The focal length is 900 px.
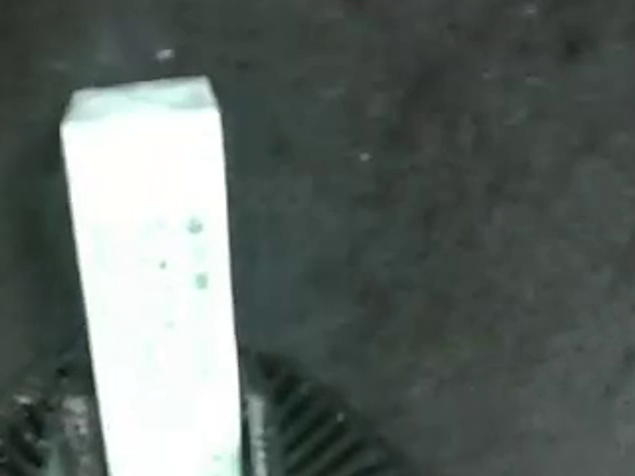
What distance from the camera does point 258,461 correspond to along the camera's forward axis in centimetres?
11.1

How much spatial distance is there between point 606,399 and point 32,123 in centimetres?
10.0

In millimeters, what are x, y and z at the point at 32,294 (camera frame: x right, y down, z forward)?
(-36, 7, 110)

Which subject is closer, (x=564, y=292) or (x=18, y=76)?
(x=18, y=76)

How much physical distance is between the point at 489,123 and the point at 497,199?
0.011 m

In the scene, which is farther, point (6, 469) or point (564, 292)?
point (564, 292)

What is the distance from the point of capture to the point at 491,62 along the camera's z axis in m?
0.123

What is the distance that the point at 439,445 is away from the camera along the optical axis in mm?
142

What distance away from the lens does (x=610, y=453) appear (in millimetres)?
155

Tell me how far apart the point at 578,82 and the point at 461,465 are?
6.1 cm

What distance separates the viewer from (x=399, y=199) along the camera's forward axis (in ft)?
0.409

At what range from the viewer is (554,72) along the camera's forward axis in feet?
0.414

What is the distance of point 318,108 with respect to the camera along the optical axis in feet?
0.379

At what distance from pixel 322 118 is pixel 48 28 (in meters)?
0.036

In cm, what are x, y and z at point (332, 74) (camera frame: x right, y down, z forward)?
(0.2, -2.1, 11.4)

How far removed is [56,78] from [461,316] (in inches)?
2.66

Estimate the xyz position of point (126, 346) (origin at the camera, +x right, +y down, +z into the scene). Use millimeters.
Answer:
(-23, 13, 105)

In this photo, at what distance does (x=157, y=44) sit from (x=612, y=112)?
65 millimetres

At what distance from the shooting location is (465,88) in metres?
0.122

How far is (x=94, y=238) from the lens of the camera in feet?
0.322
